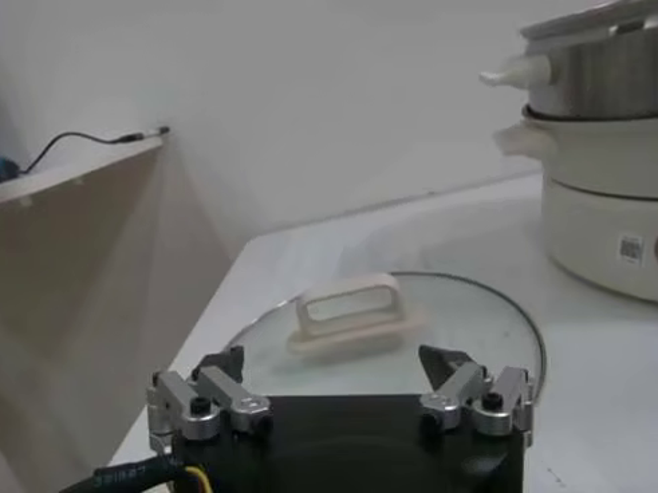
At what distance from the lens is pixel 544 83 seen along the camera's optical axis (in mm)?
361

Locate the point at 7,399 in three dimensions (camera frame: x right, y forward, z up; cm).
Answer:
(-73.1, 95.6, -34.8)

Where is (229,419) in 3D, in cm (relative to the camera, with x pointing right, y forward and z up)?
(-3.6, 15.7, -6.3)

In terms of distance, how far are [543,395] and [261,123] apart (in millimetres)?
571

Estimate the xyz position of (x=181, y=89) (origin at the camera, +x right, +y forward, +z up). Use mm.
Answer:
(-238, 700, 254)

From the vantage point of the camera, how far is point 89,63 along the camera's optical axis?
2.285 feet

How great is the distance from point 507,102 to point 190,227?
0.558 m

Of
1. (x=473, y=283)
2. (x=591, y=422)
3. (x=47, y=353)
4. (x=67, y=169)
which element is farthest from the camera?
(x=47, y=353)

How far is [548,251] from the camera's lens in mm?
439

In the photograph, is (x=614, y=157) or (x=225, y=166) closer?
(x=614, y=157)

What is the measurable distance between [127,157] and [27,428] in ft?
2.570

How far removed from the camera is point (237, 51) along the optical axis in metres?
0.675

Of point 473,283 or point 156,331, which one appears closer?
point 473,283

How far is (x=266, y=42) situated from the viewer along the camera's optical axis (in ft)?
2.192

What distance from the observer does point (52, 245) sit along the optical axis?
2.651 ft

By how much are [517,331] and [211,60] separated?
589mm

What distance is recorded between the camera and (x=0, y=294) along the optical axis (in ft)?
2.806

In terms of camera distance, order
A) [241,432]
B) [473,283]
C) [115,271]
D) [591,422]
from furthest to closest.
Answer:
1. [115,271]
2. [473,283]
3. [591,422]
4. [241,432]

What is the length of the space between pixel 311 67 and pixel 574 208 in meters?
0.453

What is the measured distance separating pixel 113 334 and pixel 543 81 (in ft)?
2.805

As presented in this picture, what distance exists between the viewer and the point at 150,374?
2.956ft

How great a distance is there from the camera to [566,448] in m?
0.254

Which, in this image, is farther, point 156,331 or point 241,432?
point 156,331
